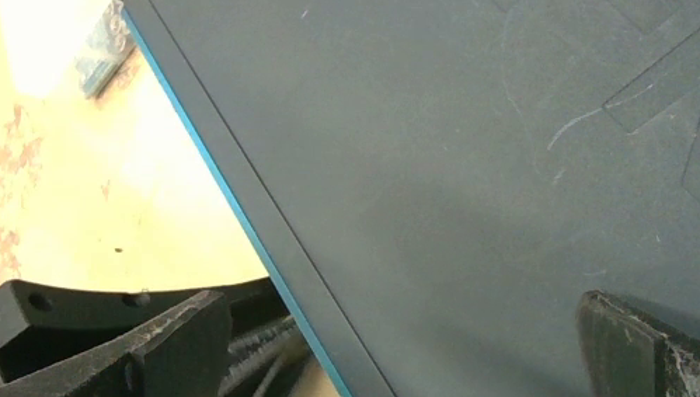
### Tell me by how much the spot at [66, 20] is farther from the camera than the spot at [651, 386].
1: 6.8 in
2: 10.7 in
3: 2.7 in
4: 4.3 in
2

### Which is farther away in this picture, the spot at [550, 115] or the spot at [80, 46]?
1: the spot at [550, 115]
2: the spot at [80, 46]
2

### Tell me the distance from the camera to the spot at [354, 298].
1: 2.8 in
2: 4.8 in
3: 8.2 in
3

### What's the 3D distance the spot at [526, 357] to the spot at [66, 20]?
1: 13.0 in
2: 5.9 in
1

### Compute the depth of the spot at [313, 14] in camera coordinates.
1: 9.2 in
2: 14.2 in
1

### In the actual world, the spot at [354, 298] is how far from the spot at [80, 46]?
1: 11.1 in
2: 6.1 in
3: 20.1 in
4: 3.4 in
1

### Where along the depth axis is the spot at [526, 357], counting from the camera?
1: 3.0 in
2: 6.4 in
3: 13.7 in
2

